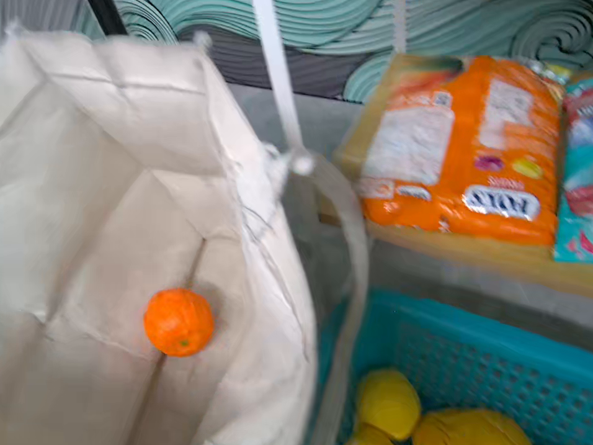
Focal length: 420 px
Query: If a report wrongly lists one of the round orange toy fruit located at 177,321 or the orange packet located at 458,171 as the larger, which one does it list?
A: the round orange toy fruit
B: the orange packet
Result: A
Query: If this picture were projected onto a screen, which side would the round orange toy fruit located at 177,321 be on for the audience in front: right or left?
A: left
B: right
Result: A
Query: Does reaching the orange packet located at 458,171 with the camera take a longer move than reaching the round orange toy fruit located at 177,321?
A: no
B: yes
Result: A
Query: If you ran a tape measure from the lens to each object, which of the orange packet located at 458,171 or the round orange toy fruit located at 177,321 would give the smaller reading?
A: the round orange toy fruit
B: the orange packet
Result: B
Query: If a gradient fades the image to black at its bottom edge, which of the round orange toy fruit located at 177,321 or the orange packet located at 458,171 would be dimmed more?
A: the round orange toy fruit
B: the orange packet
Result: A
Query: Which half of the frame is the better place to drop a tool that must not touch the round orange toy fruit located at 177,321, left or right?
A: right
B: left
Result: A
